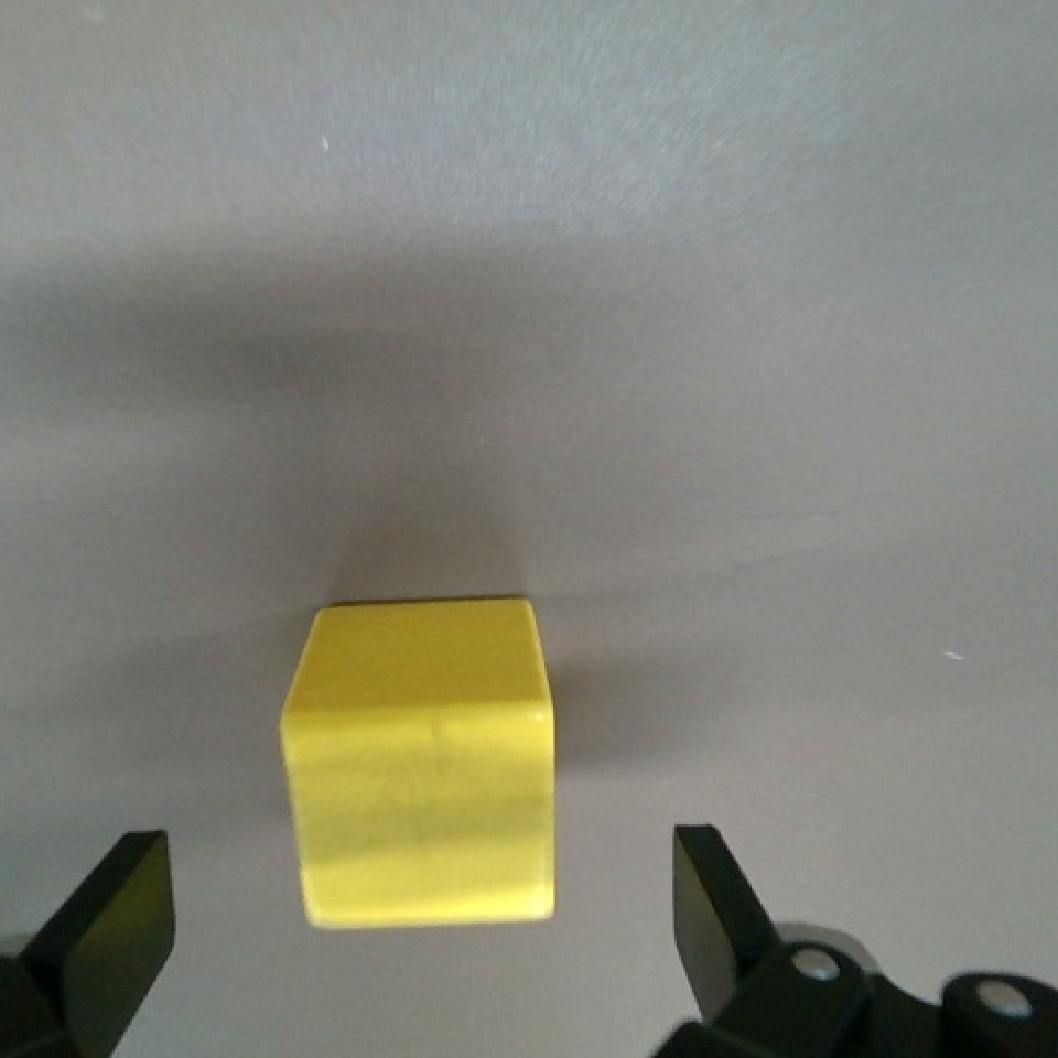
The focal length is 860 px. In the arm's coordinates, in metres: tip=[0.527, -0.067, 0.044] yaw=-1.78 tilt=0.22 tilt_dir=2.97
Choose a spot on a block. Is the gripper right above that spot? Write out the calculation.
Block: pixel (424, 761)
Where the gripper would land: (423, 842)
Error right in the image ≈ 0.001 m
Error up in the image ≈ 0.019 m
Image right, in the arm's axes = (cos(yaw), sin(yaw)) = (cos(-1.78), sin(-1.78)) = (-0.208, -0.978)
Image up, in the arm's axes = (-sin(yaw), cos(yaw)) = (0.978, -0.208)
Move = error right · image right + error up · image up = 0.001 · (-0.208, -0.978) + 0.019 · (0.978, -0.208) = (0.018, -0.005) m
Target = tip + move = (0.527, -0.067) + (0.018, -0.005) = (0.545, -0.072) m
Distance to move = √(0.018² + (-0.005)²) = 0.019 m
Lined up (within 0.02 m)? 0.019 < 0.02, so yes
